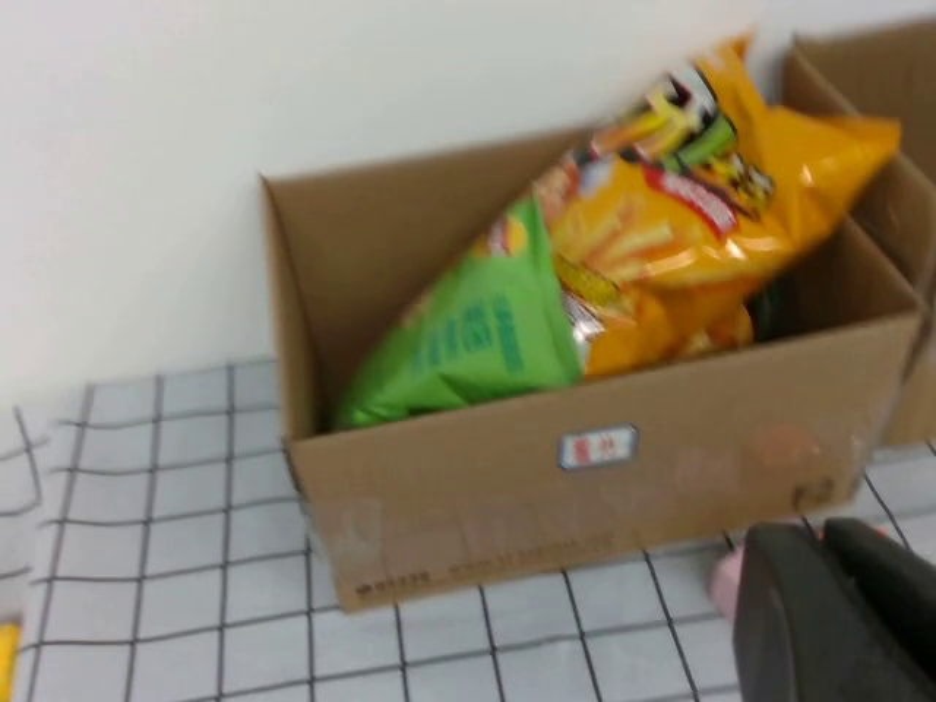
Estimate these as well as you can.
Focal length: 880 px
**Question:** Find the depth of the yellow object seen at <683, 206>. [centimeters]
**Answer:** 47 cm

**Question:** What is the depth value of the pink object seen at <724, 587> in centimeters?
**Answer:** 47 cm

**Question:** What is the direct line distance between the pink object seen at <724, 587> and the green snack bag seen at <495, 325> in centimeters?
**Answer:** 19 cm

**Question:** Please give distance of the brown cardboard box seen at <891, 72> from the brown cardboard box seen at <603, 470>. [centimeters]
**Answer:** 33 cm

